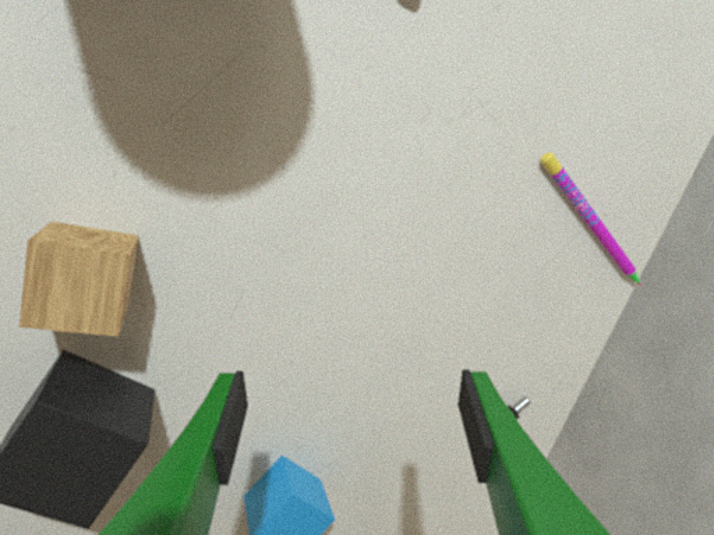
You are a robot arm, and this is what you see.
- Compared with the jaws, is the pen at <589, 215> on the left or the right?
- My answer: right.
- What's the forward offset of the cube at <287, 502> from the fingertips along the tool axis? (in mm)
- Around 38 mm forward.
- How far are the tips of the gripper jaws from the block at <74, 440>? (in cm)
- I estimate 11.0 cm.
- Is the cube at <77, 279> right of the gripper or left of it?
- Pretty sure it's left.
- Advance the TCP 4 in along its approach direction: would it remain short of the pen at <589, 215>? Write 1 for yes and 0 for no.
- 1
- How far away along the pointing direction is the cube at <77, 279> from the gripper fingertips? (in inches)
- Approx. 1.5 in.
